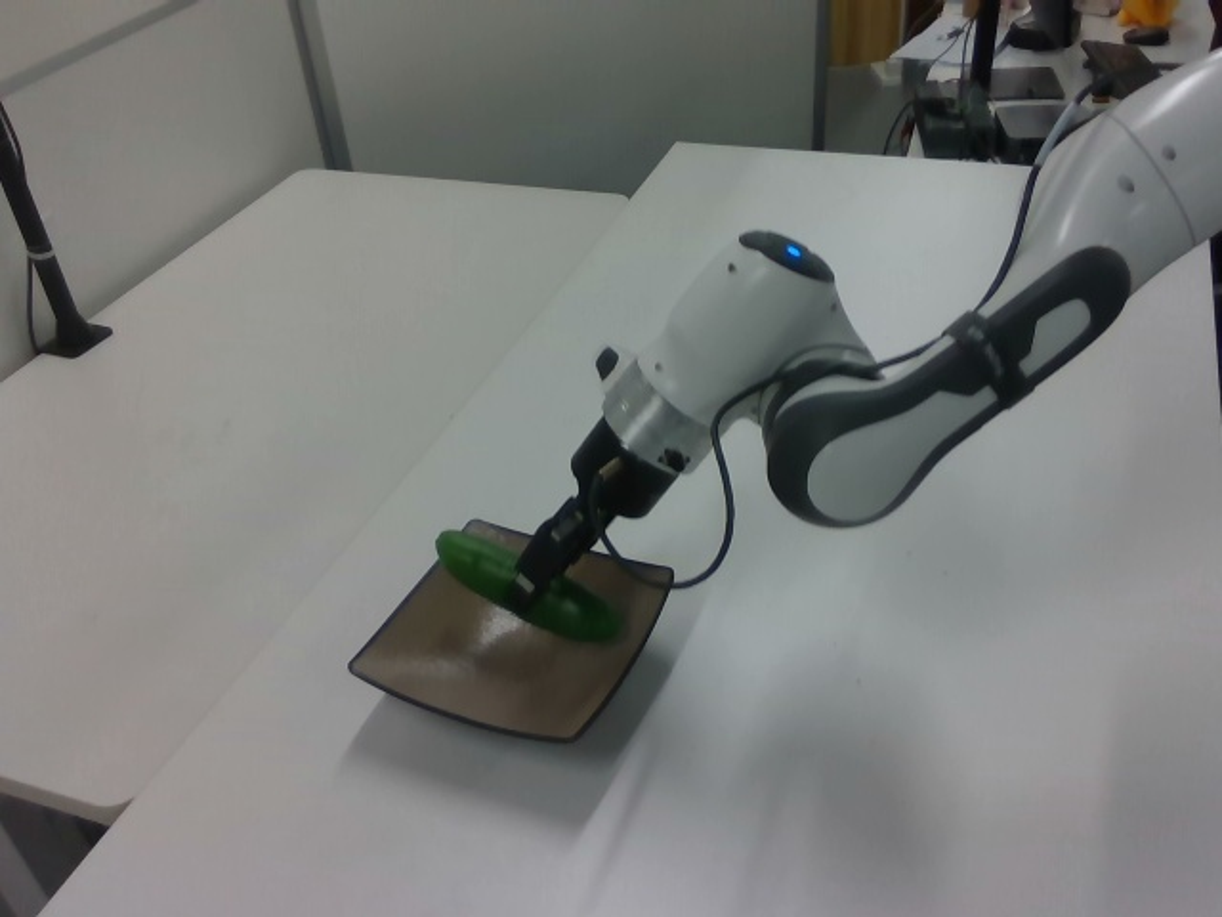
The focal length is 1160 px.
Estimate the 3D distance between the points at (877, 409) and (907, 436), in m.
0.027
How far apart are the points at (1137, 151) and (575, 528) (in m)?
0.459
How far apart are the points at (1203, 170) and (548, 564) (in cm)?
51.1
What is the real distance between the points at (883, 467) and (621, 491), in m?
0.202
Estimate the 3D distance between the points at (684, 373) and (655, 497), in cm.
10.9
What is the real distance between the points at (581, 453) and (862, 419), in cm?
22.7
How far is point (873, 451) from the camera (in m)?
0.747
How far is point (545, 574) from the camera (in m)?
0.876
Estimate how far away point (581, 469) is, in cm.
87.3
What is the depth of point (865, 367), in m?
0.807
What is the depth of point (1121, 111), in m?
0.763
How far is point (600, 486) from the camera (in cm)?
86.4
